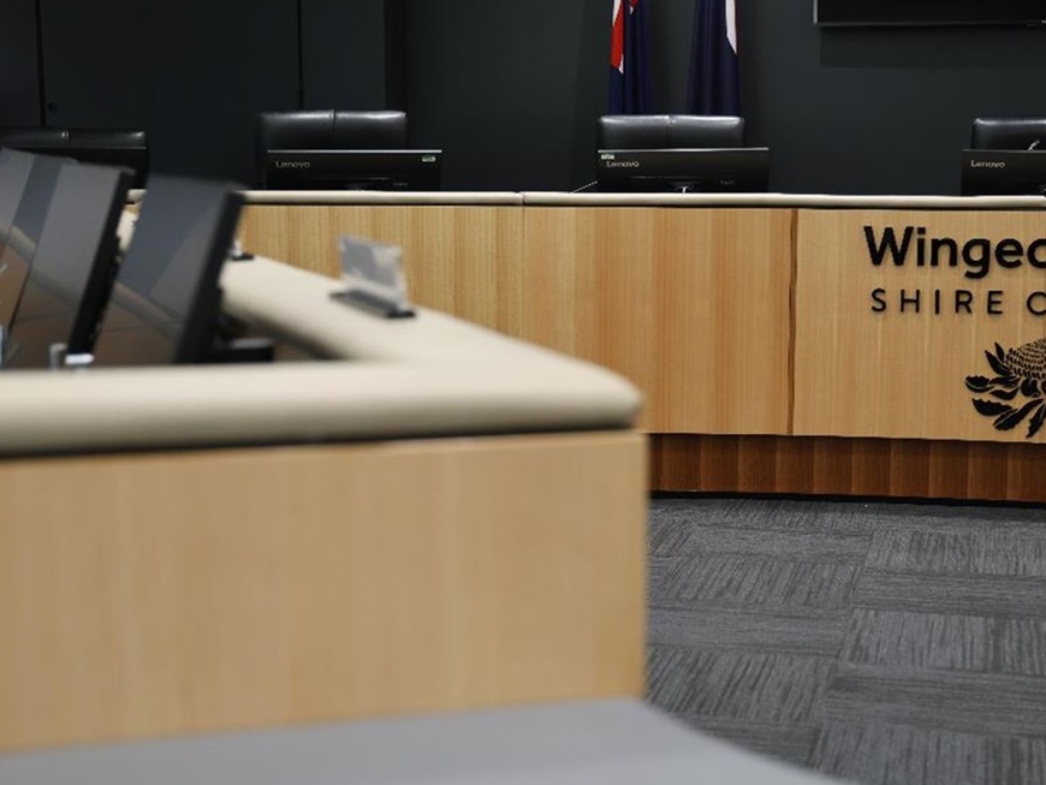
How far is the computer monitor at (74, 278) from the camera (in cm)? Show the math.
Edges: (107, 165), (39, 368)
Real size ~ 23.9 cm
Apparent size = sqrt((107 - 39)**2 + (368 - 165)**2) = 214 px
Focal length ~ 1490 px
Distance = focal length * real size / apparent size = 1490 * 23.9 / 214 = 166.4 cm
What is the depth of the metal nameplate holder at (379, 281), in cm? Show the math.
Edges: (376, 241), (376, 313)
Real size ~ 6.3 cm
Apparent size = 313 - 241 = 72 px
Distance = focal length * real size / apparent size = 1490 * 6.3 / 72 = 130.4 cm
